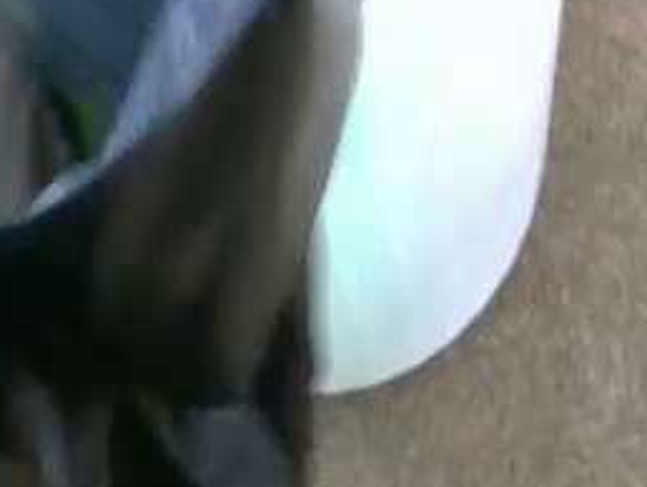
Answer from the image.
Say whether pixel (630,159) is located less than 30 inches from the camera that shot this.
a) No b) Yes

b

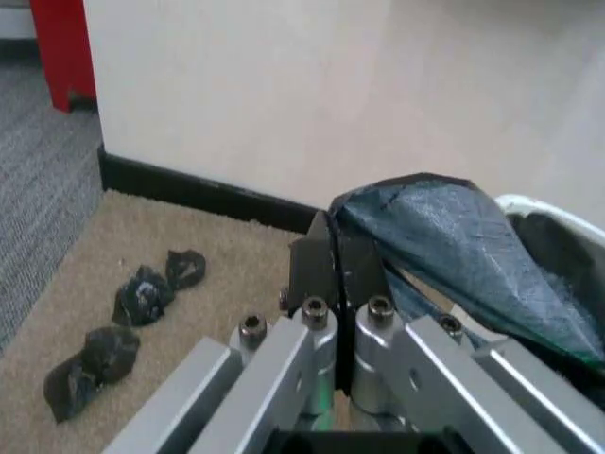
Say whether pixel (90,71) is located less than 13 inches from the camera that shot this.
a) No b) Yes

a

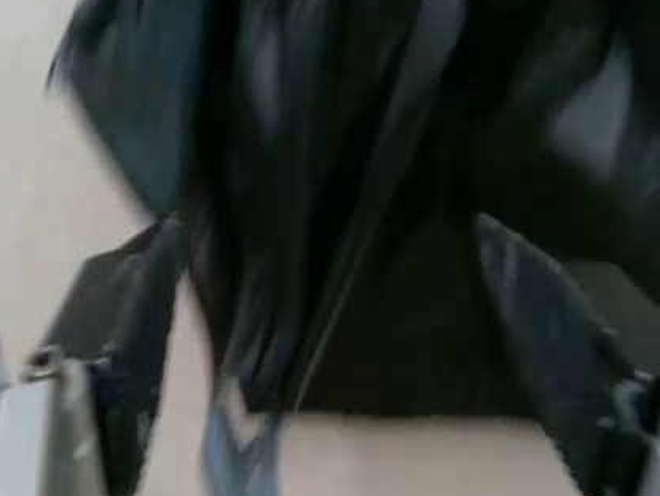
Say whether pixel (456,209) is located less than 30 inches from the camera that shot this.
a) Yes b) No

a

